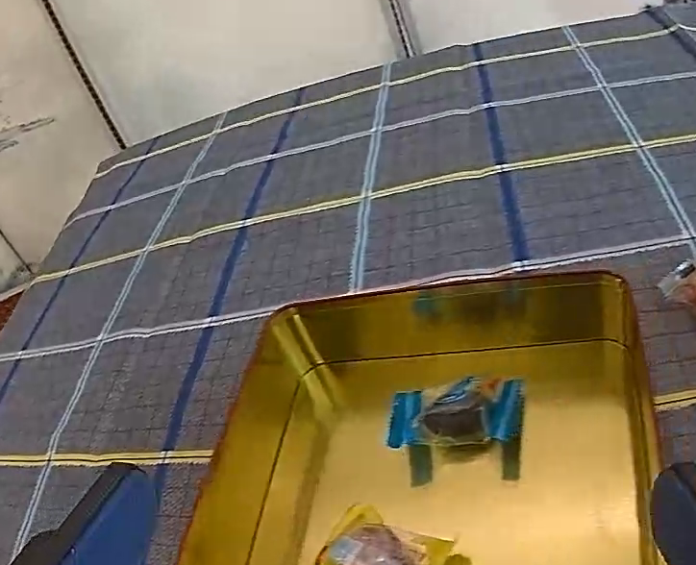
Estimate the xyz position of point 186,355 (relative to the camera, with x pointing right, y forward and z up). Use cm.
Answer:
(-10.6, 37.8, -4.7)

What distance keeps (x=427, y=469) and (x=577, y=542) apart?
0.253 ft

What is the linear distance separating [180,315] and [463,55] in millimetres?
413

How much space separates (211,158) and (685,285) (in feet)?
1.610

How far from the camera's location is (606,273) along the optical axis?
0.240 metres

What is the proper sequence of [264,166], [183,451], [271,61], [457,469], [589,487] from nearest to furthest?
[589,487] < [457,469] < [183,451] < [264,166] < [271,61]

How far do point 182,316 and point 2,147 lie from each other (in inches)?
34.04

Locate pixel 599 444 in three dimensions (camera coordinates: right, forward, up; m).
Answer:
(0.109, 0.235, -0.071)

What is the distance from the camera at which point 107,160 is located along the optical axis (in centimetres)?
75.5

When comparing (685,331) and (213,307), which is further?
(213,307)

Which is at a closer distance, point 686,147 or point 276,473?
point 276,473

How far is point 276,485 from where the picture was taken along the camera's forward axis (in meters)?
0.278

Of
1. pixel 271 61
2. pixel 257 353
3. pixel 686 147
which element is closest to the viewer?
pixel 257 353

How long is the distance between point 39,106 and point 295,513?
0.935m

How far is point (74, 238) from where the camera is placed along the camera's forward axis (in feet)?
1.968

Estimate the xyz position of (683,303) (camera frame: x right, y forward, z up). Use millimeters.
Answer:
(173, 271, -10)

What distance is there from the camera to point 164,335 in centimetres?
40.3

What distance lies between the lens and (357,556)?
0.687 ft

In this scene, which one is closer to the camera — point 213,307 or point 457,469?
point 457,469

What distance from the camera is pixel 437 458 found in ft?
0.855

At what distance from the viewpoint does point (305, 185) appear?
1.616 feet

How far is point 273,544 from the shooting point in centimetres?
25.3

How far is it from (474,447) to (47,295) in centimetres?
44.4
